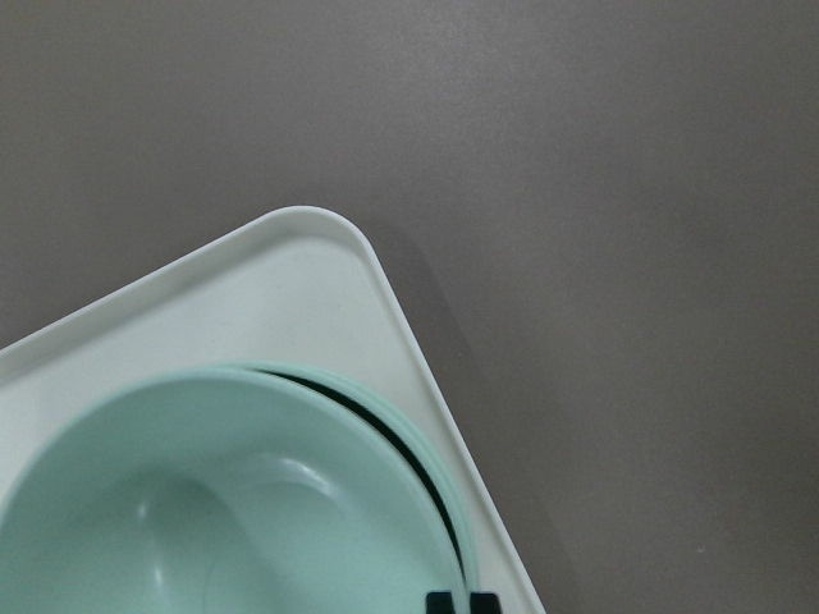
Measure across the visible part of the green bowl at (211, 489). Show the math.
Physical size ~ 13.1 cm
Opposite edges: (13, 491), (428, 491)
Size in pixels = 428 - 13 = 415 px
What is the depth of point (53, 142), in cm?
27.8
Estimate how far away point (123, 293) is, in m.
0.257
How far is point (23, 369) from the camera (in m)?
0.266
